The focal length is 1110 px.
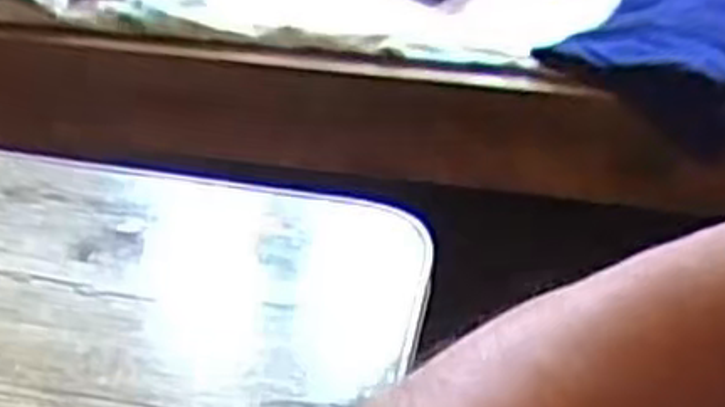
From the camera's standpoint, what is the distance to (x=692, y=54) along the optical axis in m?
1.012

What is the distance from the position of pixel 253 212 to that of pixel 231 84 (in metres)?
0.631

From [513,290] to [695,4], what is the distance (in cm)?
33.9

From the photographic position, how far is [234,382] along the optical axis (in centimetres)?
42.3

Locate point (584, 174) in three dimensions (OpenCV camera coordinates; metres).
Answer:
(0.208, -0.028, 1.058)

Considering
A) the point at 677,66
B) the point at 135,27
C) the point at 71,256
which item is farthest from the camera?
the point at 135,27

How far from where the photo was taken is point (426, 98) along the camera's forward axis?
1.058 meters

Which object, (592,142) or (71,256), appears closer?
(71,256)

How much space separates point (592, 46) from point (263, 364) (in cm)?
69.8

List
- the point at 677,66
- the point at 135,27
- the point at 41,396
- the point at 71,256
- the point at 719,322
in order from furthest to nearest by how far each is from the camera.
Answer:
the point at 135,27 > the point at 677,66 > the point at 71,256 > the point at 41,396 > the point at 719,322

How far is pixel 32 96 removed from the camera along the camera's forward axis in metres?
1.124

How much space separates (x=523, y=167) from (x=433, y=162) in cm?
8.5

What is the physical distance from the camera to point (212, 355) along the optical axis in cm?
43.5

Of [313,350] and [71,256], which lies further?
[71,256]

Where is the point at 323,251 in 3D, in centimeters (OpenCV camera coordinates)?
(-1.8, 2.2, 50.6)

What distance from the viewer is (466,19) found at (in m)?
1.209

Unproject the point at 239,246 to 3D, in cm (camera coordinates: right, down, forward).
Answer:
(-5.6, 2.0, 50.4)

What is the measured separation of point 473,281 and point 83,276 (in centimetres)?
66.8

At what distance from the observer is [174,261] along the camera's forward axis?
1.620 feet

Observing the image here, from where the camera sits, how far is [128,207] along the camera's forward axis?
20.94 inches

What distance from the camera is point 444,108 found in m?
1.058

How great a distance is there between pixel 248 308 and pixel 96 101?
699 millimetres
